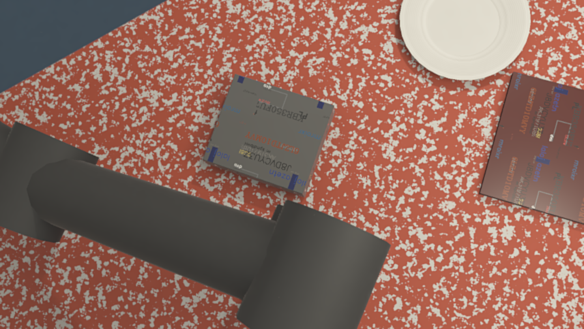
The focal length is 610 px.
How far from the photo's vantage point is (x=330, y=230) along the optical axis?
1.419 feet

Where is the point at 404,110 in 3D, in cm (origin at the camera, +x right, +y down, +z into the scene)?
(13.5, -6.4, 73.3)

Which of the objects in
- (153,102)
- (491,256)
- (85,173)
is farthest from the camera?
(153,102)

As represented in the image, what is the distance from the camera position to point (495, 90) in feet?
2.382

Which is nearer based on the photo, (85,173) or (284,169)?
(85,173)

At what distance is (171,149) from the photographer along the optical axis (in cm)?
75.5

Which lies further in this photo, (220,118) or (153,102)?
(153,102)

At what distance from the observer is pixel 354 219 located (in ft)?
2.354

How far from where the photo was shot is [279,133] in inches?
27.98

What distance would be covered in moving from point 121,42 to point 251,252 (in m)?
0.436

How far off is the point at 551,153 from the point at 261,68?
1.167 ft

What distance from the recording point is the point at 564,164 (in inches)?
27.30

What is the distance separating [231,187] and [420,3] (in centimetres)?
32.0

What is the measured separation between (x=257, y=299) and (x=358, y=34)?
42.0cm

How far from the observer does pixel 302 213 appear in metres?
0.443

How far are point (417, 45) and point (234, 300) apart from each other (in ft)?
1.221

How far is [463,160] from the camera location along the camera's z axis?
71.6 cm

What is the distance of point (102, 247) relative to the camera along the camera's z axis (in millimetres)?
743

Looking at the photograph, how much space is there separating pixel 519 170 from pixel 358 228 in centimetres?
34.0

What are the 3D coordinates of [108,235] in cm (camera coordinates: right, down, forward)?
(-16.0, 6.2, 53.4)

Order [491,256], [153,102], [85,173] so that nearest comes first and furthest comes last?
[85,173], [491,256], [153,102]

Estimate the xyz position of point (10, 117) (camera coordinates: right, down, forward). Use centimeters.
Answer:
(-36.1, -6.0, 78.4)
